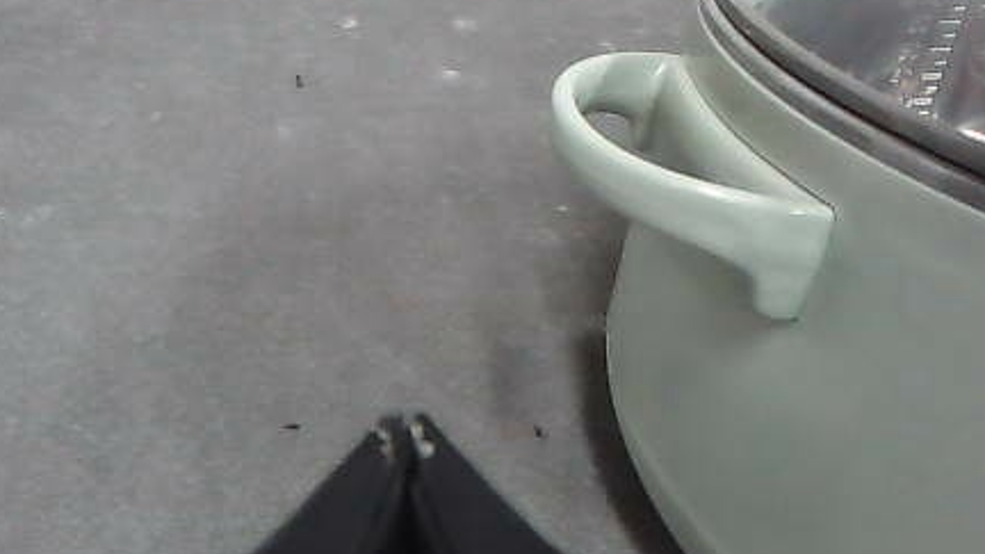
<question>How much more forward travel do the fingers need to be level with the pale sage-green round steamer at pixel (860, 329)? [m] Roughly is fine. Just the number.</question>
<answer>0.05</answer>
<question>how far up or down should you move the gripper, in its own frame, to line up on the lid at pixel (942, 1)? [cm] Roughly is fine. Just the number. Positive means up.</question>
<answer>+3</answer>
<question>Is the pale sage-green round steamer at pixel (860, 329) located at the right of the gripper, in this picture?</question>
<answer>Yes</answer>
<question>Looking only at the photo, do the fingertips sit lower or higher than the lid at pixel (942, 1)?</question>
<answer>Lower</answer>
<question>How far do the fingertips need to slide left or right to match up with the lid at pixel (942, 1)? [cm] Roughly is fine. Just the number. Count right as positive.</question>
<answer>+16</answer>
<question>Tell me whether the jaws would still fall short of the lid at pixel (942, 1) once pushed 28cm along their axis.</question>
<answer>No</answer>
